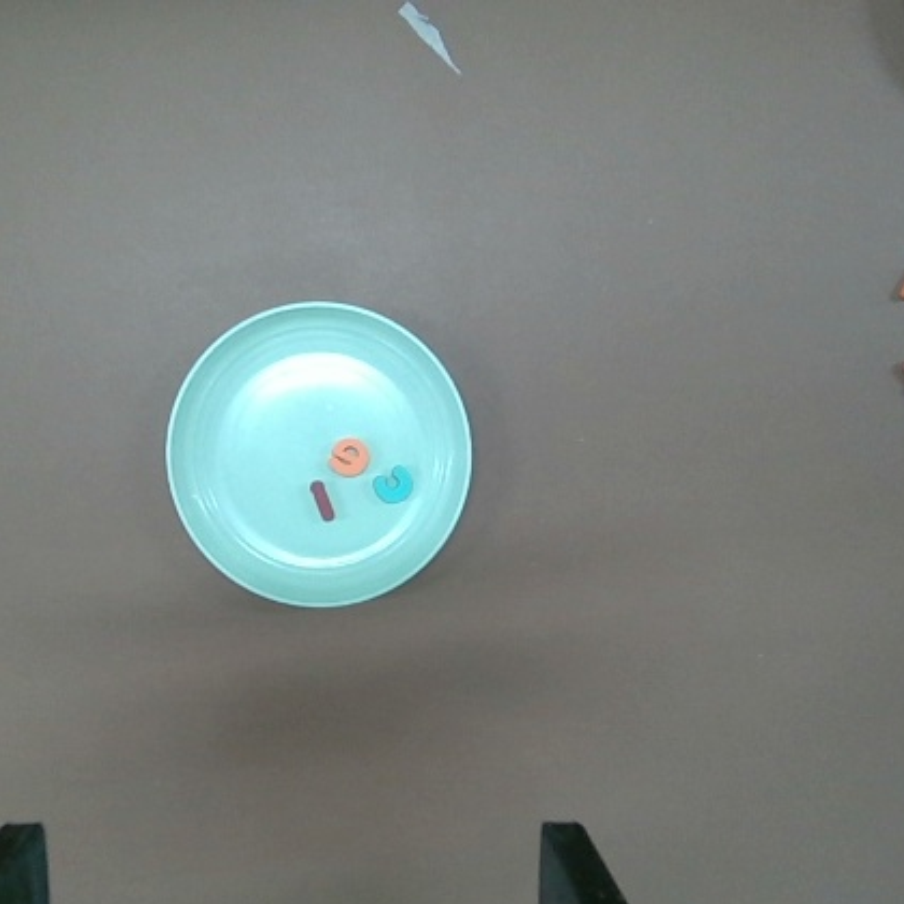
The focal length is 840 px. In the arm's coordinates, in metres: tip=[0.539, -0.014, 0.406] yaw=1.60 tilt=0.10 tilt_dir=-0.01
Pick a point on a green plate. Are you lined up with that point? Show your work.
Green plate: at (311, 528)
Spot straight below the gripper: (335, 507)
Error right in the picture ≈ -0.017 m
Error up in the picture ≈ -0.014 m
Picture right, in the arm's axes = (cos(yaw), sin(yaw)) = (cos(1.60), sin(1.60)) = (-0.029, 1.000)
Picture up, in the arm's axes = (-sin(yaw), cos(yaw)) = (-1.000, -0.029)
Move = error right × picture right + error up × picture up = -0.017 × (-0.029, 1.000) + (-0.014) × (-1.000, -0.029) = (0.014, -0.017) m
Target = tip + move = (0.539, -0.014) + (0.014, -0.017) = (0.553, -0.031) m
Distance to move = √(0.014² + (-0.017)²) = 0.022 m
Lined up (within 0.02 m)? 0.022 ≥ 0.02, so no
